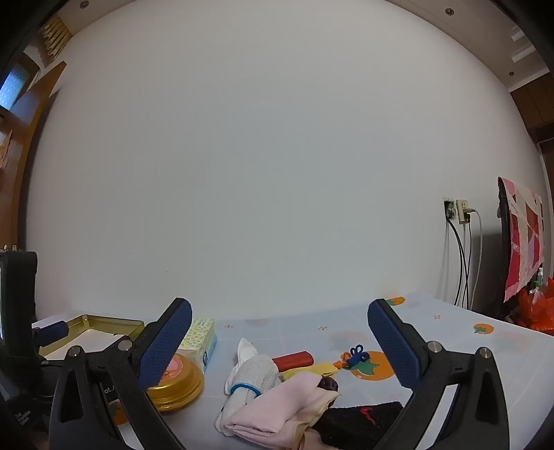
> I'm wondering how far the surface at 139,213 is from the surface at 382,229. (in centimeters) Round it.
roughly 67 centimeters
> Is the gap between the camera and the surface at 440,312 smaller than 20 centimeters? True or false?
false
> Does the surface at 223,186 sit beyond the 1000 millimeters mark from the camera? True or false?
false
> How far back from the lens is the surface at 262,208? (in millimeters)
roughly 513 millimeters
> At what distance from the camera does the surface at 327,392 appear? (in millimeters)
roughly 166 millimeters
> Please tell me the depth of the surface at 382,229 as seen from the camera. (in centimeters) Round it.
roughly 55 centimeters
